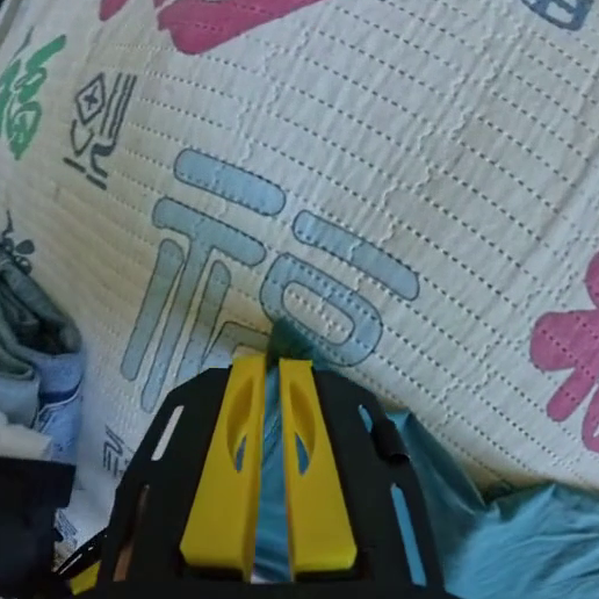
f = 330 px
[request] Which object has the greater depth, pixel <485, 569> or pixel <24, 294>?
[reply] pixel <24, 294>
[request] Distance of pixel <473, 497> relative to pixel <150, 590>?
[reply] 5.2 inches
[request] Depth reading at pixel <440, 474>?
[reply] 4.8 inches
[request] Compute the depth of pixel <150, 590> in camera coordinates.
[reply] 1.4 inches
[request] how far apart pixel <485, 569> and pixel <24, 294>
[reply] 13.5 inches
